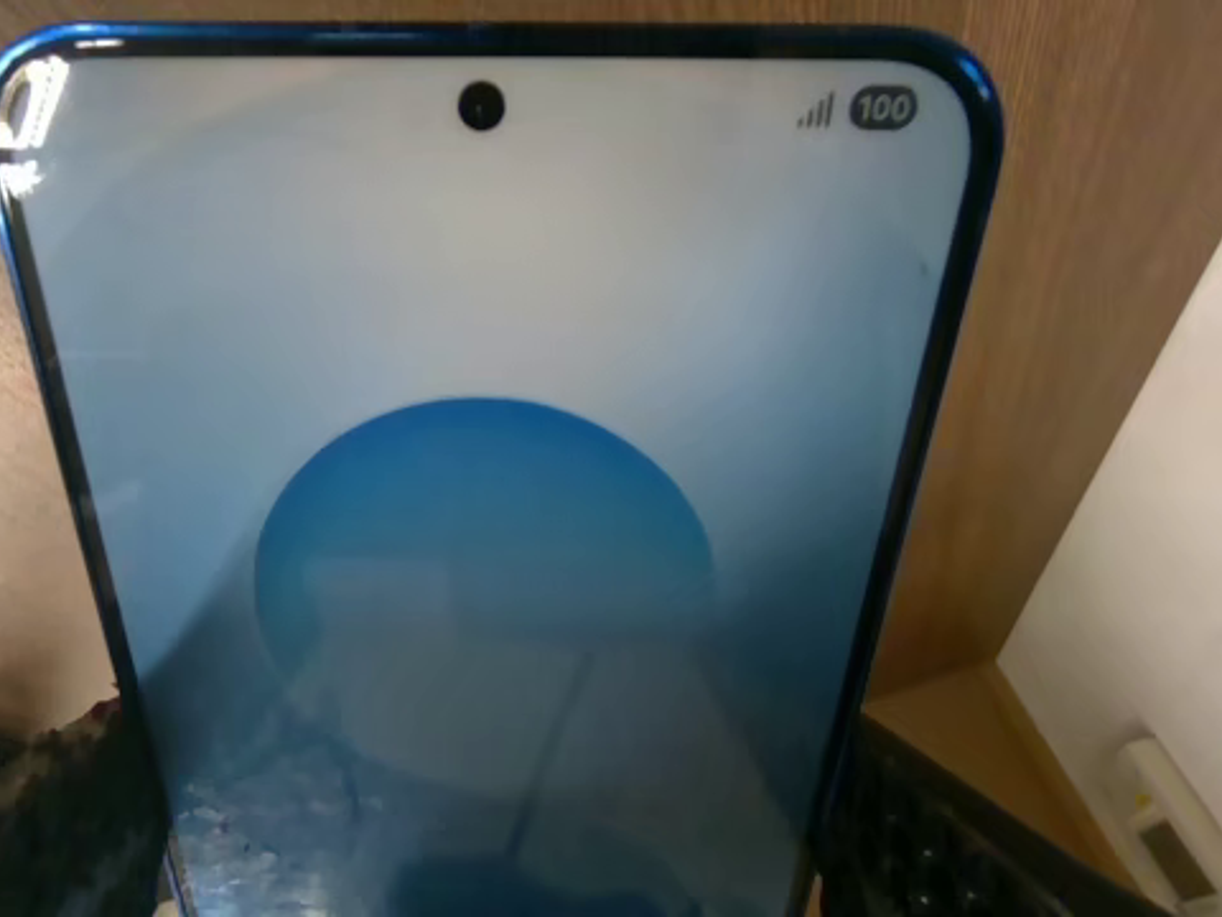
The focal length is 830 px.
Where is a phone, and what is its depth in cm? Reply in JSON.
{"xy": [490, 291], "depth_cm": 6.8}
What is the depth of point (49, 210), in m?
0.066
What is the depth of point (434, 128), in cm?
6.2
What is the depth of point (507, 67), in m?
0.060
